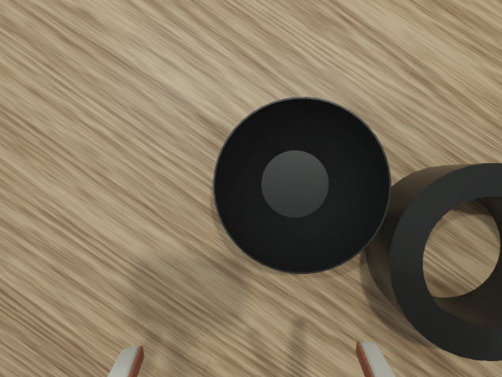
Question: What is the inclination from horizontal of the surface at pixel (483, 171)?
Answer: Around 0 deg

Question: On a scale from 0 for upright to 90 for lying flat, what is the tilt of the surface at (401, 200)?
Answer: Around 0 deg

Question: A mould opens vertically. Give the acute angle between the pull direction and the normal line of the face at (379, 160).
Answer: Around 80 deg

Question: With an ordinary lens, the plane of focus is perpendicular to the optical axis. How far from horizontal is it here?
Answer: Around 4 deg

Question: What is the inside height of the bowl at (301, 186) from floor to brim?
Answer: Around 0.045m

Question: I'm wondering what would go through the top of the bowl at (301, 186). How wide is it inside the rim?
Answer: Around 0.101m

